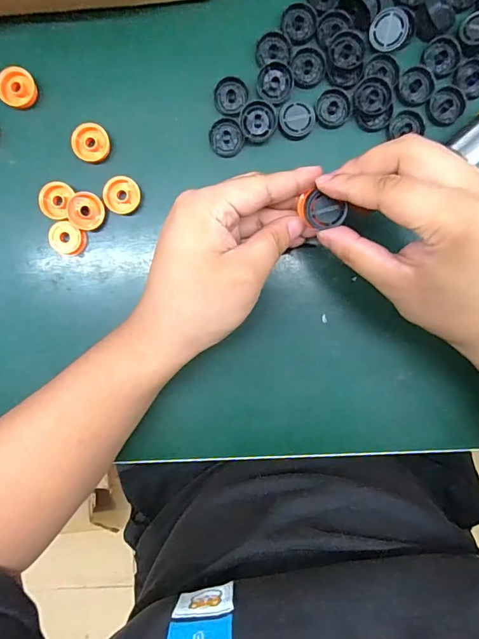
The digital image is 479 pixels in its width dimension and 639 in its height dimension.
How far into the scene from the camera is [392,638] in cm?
24.0

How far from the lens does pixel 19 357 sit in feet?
1.067

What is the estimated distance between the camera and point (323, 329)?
12.70 inches

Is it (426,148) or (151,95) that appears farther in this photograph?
(151,95)

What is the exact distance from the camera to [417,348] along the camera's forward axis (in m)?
0.319

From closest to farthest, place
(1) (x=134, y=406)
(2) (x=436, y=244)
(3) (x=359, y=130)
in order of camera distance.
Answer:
(2) (x=436, y=244) < (1) (x=134, y=406) < (3) (x=359, y=130)

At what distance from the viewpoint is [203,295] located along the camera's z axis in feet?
0.758

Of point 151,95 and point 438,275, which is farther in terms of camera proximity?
point 151,95

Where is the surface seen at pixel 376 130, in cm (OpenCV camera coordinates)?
(9.8, -13.6, 30.8)

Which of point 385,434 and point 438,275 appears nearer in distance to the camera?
point 438,275

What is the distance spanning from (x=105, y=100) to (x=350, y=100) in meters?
0.176

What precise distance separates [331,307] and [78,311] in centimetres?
18.9

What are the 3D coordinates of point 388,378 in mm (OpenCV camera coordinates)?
(113, 45, 326)

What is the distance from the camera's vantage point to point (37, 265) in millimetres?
315

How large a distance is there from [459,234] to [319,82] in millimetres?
173

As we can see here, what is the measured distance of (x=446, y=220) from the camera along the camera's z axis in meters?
0.203

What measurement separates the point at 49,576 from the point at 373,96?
1.322 meters

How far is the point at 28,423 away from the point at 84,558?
1.142 m

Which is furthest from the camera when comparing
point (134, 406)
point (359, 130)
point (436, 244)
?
point (359, 130)

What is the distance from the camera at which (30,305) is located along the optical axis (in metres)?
0.320

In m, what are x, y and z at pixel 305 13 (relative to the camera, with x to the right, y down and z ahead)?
(0.046, -0.214, 0.299)

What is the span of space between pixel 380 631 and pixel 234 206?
0.833 feet

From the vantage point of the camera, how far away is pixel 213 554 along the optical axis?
332 millimetres
